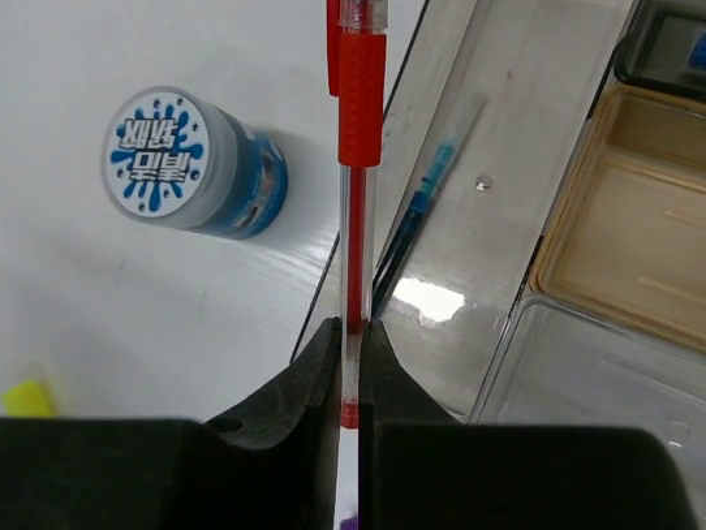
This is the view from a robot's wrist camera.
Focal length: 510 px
the spot at pixel [183, 245] camera distance (centimeters): 31.1
the blue pen seen at [421, 205] camera distance (centimeters): 25.7
the smoky-brown organiser seen at [688, 224] camera distance (centimeters): 21.9
the worktop seen at [63, 296] camera distance (centimeters): 34.1
the spot at pixel [283, 310] camera distance (centimeters): 28.6
the spot at pixel [90, 83] camera distance (centimeters): 34.5
